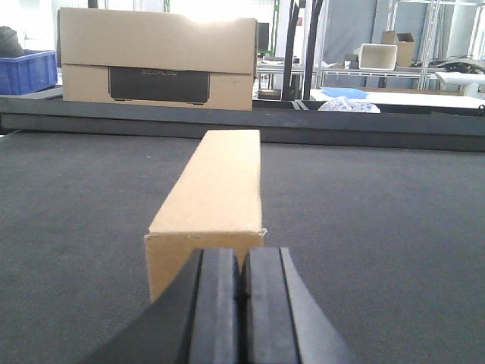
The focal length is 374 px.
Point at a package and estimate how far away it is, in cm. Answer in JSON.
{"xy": [216, 190], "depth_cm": 21.5}
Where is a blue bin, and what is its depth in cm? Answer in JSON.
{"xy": [26, 72], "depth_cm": 155.0}
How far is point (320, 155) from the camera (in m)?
0.844
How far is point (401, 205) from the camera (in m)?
0.599
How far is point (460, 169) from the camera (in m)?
0.789
